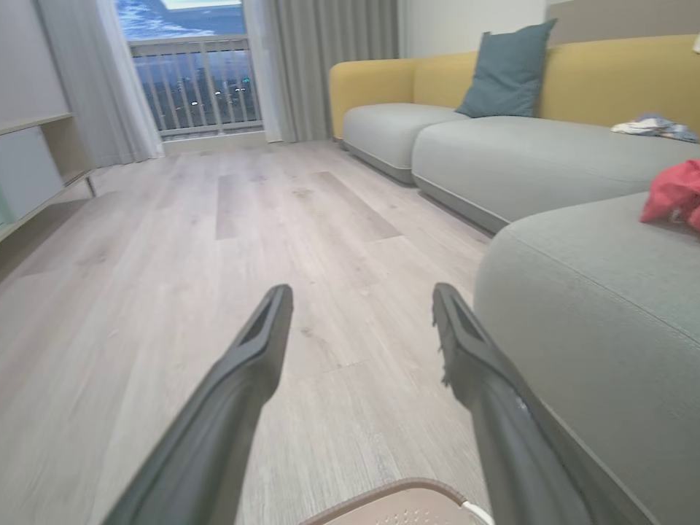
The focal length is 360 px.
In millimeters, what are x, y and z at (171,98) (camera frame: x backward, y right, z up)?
(-3441, -1704, 1574)

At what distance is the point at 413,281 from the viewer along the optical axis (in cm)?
112.6

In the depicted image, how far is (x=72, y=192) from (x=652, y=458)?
3125 mm

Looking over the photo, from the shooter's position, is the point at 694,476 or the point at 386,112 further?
the point at 386,112

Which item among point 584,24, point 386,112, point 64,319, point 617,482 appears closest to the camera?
point 617,482

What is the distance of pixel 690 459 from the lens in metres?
0.329

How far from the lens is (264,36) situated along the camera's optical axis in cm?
335.9

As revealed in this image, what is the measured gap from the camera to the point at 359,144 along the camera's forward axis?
99.48 inches

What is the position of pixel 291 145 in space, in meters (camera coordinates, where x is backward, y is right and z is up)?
(-3.488, -0.572, 1.141)

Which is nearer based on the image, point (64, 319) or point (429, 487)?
point (429, 487)

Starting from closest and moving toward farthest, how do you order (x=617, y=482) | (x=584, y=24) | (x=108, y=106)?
(x=617, y=482) → (x=584, y=24) → (x=108, y=106)

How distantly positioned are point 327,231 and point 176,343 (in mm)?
756

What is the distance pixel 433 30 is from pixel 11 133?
3.032 m

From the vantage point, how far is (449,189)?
5.001 feet

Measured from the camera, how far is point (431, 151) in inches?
63.90

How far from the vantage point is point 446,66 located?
233.7 centimetres

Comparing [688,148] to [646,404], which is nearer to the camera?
[646,404]

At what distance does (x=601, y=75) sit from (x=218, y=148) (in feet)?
10.690

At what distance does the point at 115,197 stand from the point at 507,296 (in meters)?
2.452

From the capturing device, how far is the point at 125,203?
213.9cm

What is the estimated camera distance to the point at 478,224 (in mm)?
1469

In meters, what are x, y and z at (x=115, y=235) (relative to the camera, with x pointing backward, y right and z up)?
(-1.694, -1.079, 0.127)

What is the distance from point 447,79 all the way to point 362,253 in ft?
5.536
